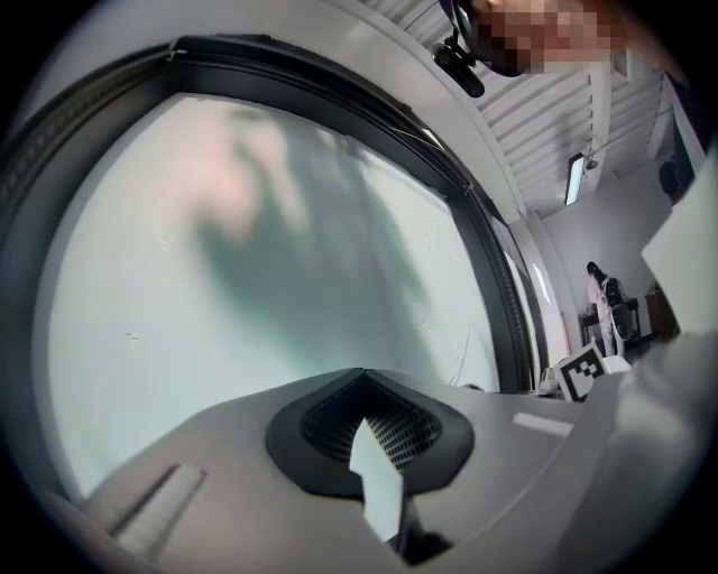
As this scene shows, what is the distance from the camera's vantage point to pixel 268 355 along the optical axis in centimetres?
12.2

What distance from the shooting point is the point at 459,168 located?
44.3 cm

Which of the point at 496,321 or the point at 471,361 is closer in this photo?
the point at 471,361

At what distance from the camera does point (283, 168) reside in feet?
0.634

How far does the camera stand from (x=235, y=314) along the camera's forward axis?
0.118 meters

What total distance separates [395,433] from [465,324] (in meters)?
0.316

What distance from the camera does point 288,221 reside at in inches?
6.85

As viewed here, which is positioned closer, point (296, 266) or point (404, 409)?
point (404, 409)

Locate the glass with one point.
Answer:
(259, 269)

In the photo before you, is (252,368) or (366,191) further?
(366,191)

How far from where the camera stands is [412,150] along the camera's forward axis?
1.198ft

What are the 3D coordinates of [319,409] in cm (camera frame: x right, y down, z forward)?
(-1.8, 5.5, 6.3)

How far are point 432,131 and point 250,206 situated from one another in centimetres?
161.7

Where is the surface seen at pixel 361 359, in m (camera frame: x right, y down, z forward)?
(0.001, 0.080, 0.168)

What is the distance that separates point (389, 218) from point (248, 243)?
23.0cm

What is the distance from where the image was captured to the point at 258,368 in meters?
0.114

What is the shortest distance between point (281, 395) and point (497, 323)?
52.9 cm

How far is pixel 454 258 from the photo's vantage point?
40.2cm
